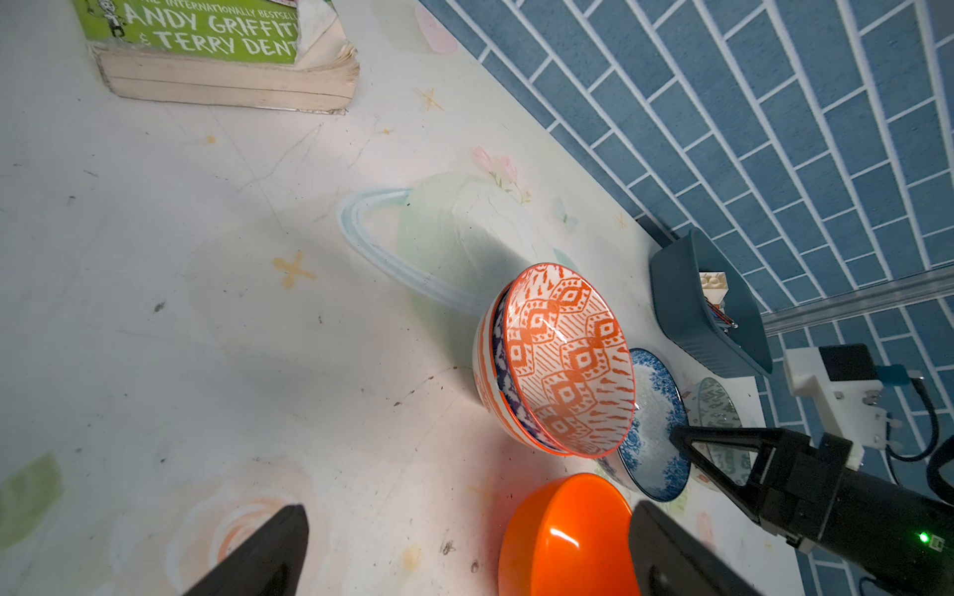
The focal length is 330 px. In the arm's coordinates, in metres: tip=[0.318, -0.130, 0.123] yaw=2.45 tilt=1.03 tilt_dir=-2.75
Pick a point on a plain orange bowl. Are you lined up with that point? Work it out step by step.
Plain orange bowl: pixel (564, 551)
Spot straight below the gripper: (337, 488)
Gap right in the image ~ 0.164 m
Gap up in the image ~ -0.045 m
Image right, in the arm's axes = (cos(yaw), sin(yaw)) = (cos(2.45), sin(2.45)) = (-0.770, 0.638)
Image up, in the arm's axes = (-sin(yaw), cos(yaw)) = (-0.638, -0.770)
Move = gap right * image right + gap up * image up = 0.164 * (-0.770, 0.638) + (-0.045) * (-0.638, -0.770) = (-0.098, 0.139) m
New position = tip + move = (0.318, -0.130) + (-0.098, 0.139) = (0.220, 0.009) m
Length of the move = sqrt((-0.098)**2 + 0.139**2) = 0.170 m
Lined up (within 0.02 m)? 0.170 >= 0.02, so no
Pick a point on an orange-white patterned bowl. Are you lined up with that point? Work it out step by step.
Orange-white patterned bowl: pixel (564, 342)
Spot straight below the gripper: (337, 488)
Gap right in the image ~ 0.149 m
Gap up in the image ~ 0.094 m
Image right, in the arm's axes = (cos(yaw), sin(yaw)) = (cos(2.45), sin(2.45)) = (-0.770, 0.638)
Image up, in the arm's axes = (-sin(yaw), cos(yaw)) = (-0.638, -0.770)
Move = gap right * image right + gap up * image up = 0.149 * (-0.770, 0.638) + 0.094 * (-0.638, -0.770) = (-0.175, 0.023) m
New position = tip + move = (0.318, -0.130) + (-0.175, 0.023) = (0.143, -0.107) m
Length of the move = sqrt((-0.175)**2 + 0.023**2) = 0.177 m
Lined up (within 0.02 m)? 0.177 >= 0.02, so no
